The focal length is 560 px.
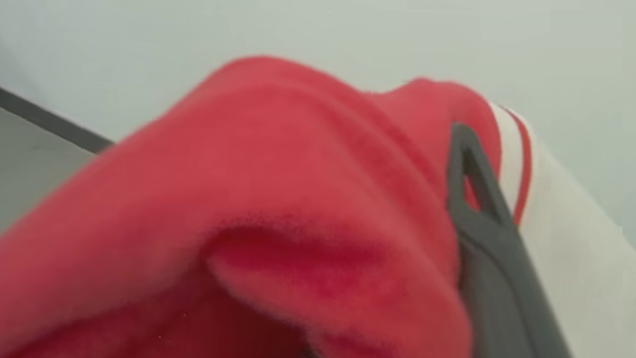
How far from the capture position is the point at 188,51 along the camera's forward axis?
764mm

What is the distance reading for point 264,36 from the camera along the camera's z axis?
2.213 feet

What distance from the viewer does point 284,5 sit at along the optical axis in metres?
0.631

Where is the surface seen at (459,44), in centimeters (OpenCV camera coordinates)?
(13.9, -13.2, 52.9)

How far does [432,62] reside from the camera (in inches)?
21.87

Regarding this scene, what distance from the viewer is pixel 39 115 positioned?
1.061 meters

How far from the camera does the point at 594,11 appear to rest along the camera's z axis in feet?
1.432

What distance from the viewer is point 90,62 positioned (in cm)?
90.3

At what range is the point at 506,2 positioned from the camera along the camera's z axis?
478 millimetres

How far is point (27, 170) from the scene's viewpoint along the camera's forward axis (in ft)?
3.237
